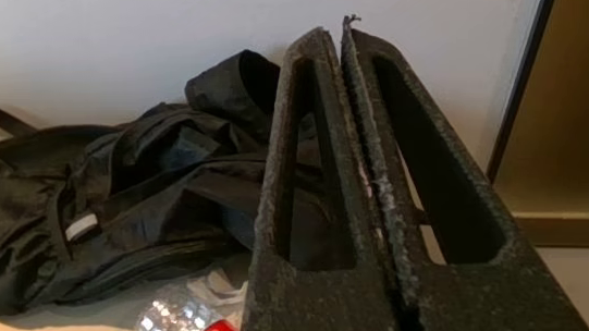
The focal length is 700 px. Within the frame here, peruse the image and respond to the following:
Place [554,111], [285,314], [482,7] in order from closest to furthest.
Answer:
[285,314]
[482,7]
[554,111]

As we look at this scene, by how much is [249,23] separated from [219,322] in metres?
0.285

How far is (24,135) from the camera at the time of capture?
755mm

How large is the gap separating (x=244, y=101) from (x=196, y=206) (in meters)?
0.116

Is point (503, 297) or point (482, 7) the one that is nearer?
point (503, 297)

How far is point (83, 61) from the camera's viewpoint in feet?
2.411

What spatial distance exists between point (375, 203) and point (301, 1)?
593 mm

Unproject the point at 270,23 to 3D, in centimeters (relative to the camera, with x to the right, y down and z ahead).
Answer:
(-2.4, -14.0, 68.6)

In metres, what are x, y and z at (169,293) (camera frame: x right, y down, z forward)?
(-0.116, 0.117, 0.655)

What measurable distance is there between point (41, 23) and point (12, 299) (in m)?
0.273

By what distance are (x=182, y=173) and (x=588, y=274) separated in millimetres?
728

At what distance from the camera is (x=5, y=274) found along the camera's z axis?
2.077ft

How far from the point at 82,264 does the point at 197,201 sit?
0.125m

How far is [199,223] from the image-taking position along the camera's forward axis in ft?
1.994

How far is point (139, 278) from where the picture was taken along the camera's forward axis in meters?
0.615

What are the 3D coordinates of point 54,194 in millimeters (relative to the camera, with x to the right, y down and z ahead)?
(-233, 29, 671)

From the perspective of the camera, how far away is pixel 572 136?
0.844 m

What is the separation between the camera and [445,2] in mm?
661

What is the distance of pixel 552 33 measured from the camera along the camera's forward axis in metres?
0.697

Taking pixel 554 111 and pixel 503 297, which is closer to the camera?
pixel 503 297

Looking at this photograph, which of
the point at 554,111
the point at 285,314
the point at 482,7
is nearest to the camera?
the point at 285,314

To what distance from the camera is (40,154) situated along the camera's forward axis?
744 mm
